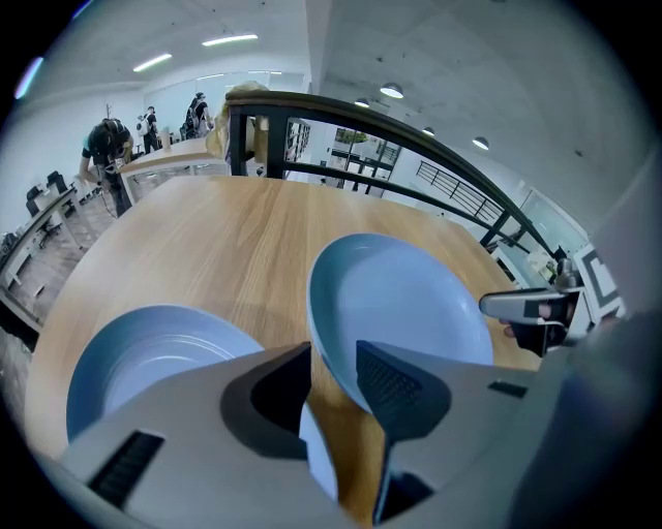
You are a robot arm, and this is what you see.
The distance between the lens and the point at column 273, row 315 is 157 mm.
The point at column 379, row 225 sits 348 mm from the camera.
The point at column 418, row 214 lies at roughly 487 mm from the camera.
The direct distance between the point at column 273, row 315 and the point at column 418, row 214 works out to 546 mm.
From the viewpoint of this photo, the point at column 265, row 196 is 328 mm away.
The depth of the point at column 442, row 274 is 226 mm.
